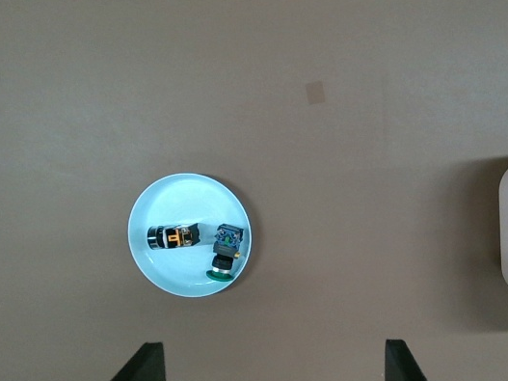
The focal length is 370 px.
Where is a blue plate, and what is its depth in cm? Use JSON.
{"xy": [180, 198], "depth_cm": 55.7}
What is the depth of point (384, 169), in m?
0.532
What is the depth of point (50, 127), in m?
0.558
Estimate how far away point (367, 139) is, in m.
0.528
